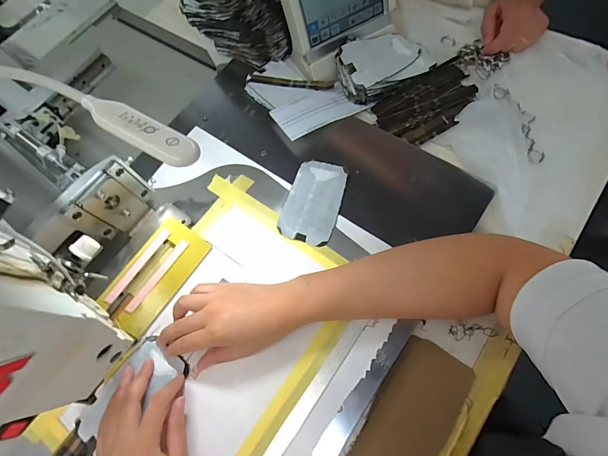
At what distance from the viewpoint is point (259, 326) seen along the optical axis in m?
0.353

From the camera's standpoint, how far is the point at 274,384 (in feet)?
1.239

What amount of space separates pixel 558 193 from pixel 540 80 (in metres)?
0.188

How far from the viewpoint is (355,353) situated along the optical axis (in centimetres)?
37.7

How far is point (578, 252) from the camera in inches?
61.15

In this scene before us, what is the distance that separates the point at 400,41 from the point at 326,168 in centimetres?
23.5

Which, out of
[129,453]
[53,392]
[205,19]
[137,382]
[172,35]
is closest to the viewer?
[53,392]

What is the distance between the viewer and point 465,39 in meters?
0.530

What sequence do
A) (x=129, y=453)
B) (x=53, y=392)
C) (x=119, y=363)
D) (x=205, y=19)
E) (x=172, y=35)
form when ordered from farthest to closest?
(x=172, y=35) → (x=205, y=19) → (x=119, y=363) → (x=129, y=453) → (x=53, y=392)

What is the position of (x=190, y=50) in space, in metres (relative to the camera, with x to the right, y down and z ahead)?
(-0.203, -0.316, 0.597)

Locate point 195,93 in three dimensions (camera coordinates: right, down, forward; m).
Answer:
(-0.176, -0.217, 0.541)

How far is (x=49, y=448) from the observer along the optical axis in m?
0.375

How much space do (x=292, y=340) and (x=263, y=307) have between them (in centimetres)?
6.3

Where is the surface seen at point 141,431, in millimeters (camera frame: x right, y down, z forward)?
(-157, 197, 323)

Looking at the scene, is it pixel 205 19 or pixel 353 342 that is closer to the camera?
pixel 353 342

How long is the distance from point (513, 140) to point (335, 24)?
29.3 cm

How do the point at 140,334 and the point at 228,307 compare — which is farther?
the point at 140,334

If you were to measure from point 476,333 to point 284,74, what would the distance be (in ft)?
1.487

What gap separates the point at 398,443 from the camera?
1.175ft

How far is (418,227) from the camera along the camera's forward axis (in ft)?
1.372

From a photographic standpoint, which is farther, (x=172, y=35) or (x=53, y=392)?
(x=172, y=35)

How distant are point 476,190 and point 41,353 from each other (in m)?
0.465

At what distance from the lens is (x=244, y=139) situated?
0.501 meters
